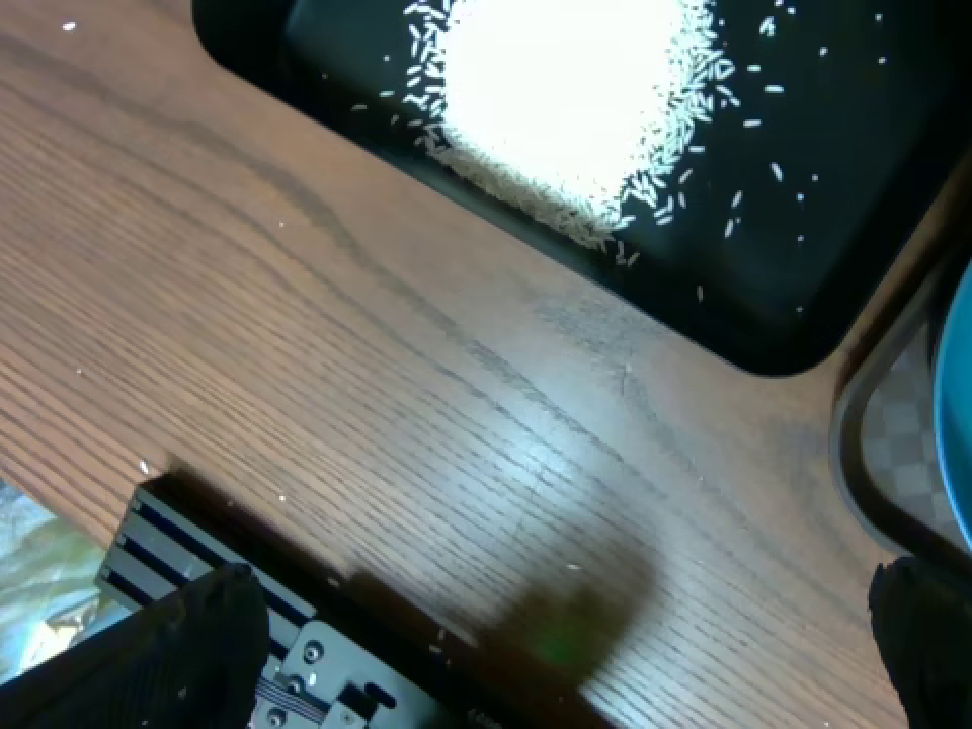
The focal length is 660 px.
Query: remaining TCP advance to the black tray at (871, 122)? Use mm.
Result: 187 mm
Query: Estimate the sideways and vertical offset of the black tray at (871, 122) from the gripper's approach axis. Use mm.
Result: 114 mm to the right, then 47 mm up
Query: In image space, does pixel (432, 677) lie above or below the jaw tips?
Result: below
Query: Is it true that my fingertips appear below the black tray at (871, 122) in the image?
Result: yes
